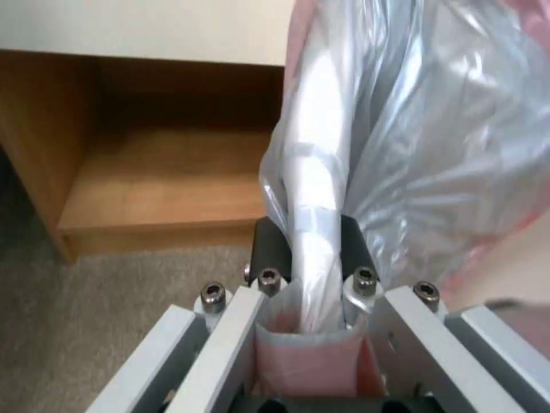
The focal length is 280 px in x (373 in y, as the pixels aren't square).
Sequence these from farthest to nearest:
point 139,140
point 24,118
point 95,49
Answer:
point 139,140 → point 24,118 → point 95,49

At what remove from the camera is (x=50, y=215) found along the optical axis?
0.42m

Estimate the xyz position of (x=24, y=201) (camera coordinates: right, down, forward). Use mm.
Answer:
(-460, -9, 508)

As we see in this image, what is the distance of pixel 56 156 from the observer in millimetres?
429

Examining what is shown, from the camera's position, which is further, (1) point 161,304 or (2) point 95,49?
(1) point 161,304

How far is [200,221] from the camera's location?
18.73 inches

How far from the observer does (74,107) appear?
0.48m

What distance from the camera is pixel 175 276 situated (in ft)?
1.57

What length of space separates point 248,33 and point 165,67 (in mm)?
384

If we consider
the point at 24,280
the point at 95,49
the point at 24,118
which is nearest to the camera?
the point at 95,49

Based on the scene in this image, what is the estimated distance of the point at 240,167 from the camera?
557mm

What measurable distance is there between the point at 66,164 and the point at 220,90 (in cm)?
33.3

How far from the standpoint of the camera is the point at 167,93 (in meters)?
0.65

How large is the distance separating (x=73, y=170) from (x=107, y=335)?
0.731 feet

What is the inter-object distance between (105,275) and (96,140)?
21.0 centimetres

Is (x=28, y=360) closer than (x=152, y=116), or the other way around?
(x=28, y=360)

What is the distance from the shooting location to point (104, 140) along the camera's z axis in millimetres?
548

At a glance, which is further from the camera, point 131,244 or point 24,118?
point 131,244

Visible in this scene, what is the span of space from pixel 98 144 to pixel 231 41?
382 millimetres

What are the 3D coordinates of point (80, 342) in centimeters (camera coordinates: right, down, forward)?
(-28.7, 14.8, 40.8)

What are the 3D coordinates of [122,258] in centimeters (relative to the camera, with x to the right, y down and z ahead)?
(-26.7, 6.7, 48.6)

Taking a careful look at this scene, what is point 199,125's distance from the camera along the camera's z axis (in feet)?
2.00

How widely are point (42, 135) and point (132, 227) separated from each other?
0.15m
